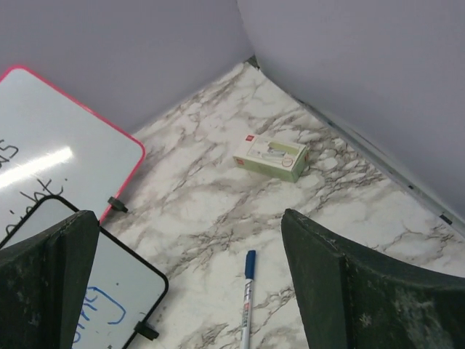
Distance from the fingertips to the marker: 318 mm.
